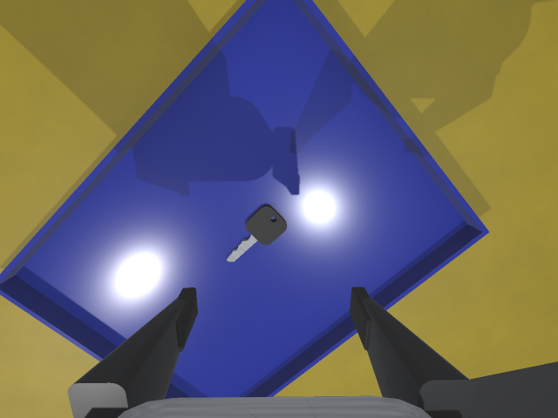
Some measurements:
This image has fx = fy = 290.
Prompt: Quick one: the key located at (261, 230) nearer the lens than the spot at pixel (261, 9)?
(A) No
(B) Yes
Response: A

Prompt: How far does the tray located at (202, 188) lie from the point of view of this shot?
(A) 29 cm
(B) 43 cm
(C) 64 cm
(D) 20 cm
Response: D

Prompt: How far is the spot at pixel (261, 9) located from the tray located at (202, 188)?
(A) 11 cm
(B) 6 cm
Response: A

Prompt: For this image, determine the depth of the spot at pixel (266, 43).
(A) 9 cm
(B) 66 cm
(C) 17 cm
(D) 34 cm
Response: C

Prompt: Estimate the camera's range to the spot at pixel (204, 317).
(A) 23 cm
(B) 9 cm
(C) 14 cm
Response: A

Prompt: From the viewpoint of this shot, is the spot at pixel (319, 255) under 10 cm away?
(A) No
(B) Yes
Response: A

Prompt: which one closer to camera, the spot at pixel (198, 25) or the spot at pixel (214, 305)?
(A) the spot at pixel (214, 305)
(B) the spot at pixel (198, 25)
Response: B

Prompt: How much distance separates the camera from the spot at pixel (517, 20)?
(A) 3 cm
(B) 18 cm
(C) 6 cm
(D) 10 cm
Response: B

